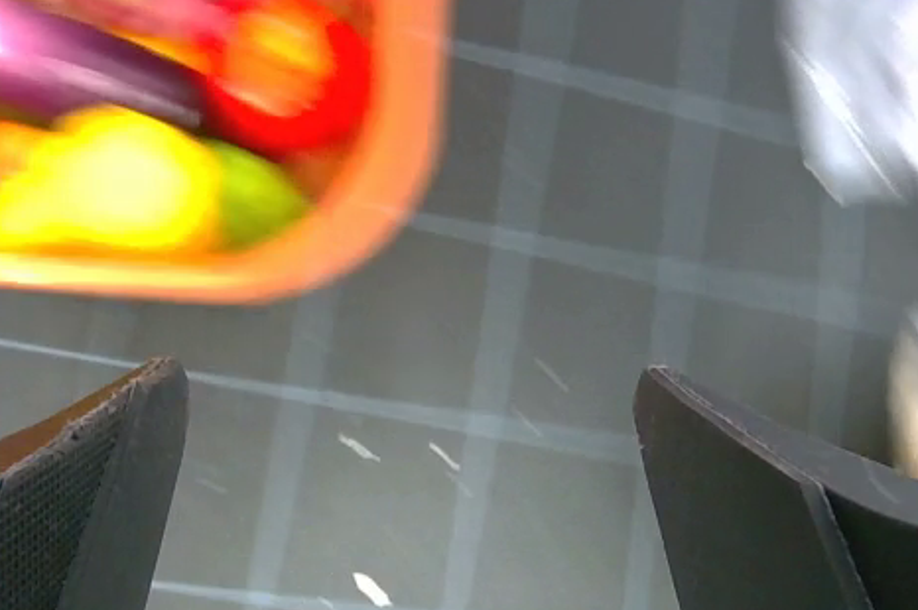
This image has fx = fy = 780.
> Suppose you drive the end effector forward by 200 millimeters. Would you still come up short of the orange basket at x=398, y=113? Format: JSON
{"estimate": false}
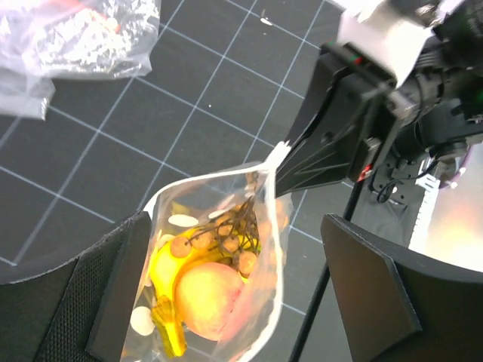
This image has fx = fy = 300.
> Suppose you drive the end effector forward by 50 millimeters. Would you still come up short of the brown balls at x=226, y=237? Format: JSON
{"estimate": true}
